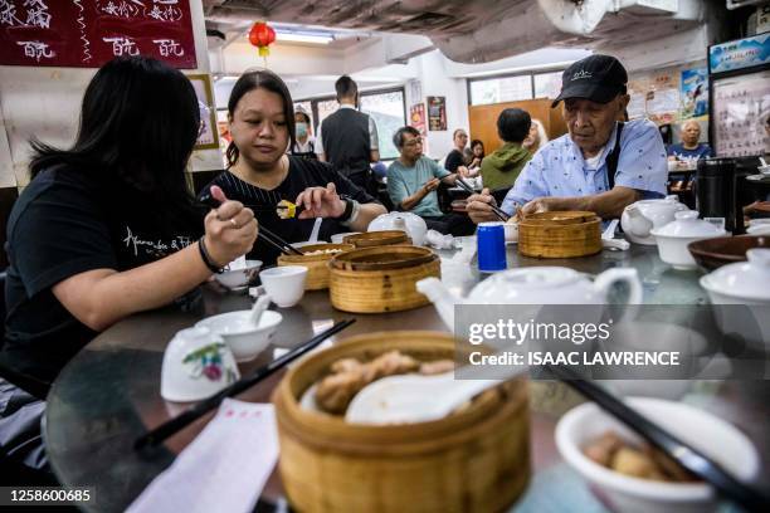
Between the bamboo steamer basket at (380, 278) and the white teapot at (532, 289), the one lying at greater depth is the bamboo steamer basket.
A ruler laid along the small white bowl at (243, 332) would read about 9.0 centimeters.
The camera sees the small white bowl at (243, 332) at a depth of 72.5 centimeters.
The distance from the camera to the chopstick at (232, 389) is 65.0 centimeters.
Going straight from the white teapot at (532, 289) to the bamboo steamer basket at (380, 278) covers 25.9 centimeters.
